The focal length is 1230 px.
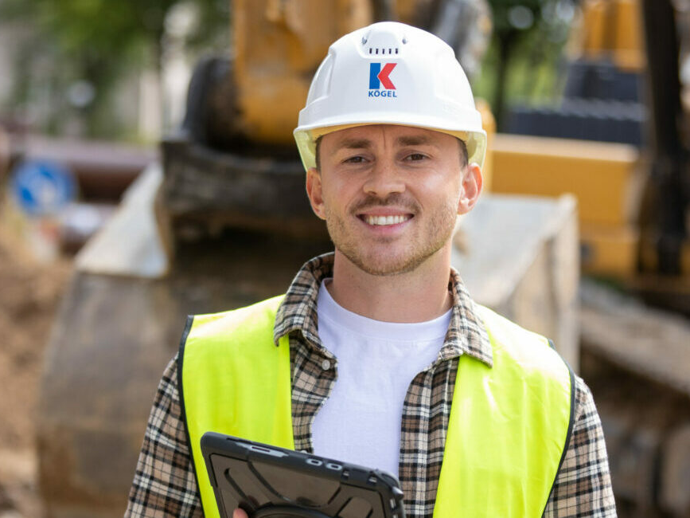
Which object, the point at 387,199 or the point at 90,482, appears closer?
the point at 387,199

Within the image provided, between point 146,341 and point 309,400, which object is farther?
point 146,341

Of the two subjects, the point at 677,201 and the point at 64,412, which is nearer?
the point at 64,412

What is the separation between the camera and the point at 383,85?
1.89 m

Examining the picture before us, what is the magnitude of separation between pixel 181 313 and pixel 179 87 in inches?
1455

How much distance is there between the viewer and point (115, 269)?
4.23 m

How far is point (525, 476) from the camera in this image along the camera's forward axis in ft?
6.00

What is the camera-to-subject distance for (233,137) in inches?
156

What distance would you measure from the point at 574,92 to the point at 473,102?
7.00 m

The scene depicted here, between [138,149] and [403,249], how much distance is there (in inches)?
556

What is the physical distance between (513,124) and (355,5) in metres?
4.50

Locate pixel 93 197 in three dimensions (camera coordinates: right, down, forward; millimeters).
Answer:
(-2645, -649, 12900)

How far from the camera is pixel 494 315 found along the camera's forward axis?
2038 millimetres

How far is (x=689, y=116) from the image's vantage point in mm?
6954

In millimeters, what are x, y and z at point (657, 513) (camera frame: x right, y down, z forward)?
(1481, 1204, 5796)

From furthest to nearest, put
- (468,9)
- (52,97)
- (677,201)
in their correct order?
(52,97) → (677,201) → (468,9)

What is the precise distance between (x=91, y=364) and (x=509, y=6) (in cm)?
1811

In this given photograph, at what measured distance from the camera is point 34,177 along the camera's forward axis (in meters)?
10.7

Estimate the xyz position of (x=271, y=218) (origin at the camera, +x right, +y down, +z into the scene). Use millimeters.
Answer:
(-230, -126, 3849)

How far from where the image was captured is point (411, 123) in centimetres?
184

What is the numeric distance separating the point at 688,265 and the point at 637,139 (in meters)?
1.38

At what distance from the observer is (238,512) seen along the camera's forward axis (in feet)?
5.64

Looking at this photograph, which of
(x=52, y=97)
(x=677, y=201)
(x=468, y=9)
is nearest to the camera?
(x=468, y=9)
